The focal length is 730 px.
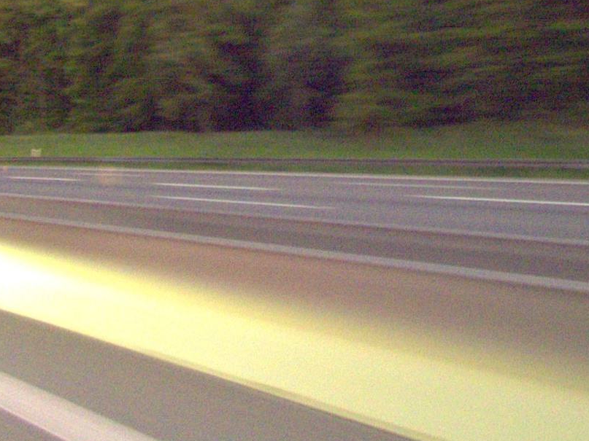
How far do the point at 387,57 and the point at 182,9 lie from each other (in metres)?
23.7

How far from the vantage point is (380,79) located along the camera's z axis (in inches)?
1586

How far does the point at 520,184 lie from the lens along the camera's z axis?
23.2m

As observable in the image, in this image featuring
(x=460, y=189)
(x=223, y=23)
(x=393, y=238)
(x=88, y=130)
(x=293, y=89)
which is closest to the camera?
(x=393, y=238)

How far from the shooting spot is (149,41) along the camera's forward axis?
62356 millimetres

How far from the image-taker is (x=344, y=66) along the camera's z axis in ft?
140

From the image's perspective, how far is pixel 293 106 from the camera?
48.2 meters

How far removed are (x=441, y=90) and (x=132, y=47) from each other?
35.5 m

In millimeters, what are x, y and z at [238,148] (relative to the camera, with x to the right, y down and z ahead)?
(-3683, -4626, 47859)

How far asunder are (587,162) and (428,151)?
11806mm

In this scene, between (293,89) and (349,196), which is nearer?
(349,196)

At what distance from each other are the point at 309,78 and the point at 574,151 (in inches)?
931

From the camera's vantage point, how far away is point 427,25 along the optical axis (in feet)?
128

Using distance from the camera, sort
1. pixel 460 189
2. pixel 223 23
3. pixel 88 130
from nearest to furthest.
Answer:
pixel 460 189 < pixel 223 23 < pixel 88 130

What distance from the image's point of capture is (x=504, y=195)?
1881 cm

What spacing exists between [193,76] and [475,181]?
3110cm

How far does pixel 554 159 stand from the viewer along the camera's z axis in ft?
87.5

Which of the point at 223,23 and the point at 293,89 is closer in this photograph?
the point at 293,89

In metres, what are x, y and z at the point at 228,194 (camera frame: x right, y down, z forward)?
(-1.93, -0.77, 21.56)

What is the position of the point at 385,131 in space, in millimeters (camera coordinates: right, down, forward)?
(5169, -4868, 40798)

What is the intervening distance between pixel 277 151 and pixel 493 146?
1450 centimetres

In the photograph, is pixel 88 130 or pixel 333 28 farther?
pixel 88 130

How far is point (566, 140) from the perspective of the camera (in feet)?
107
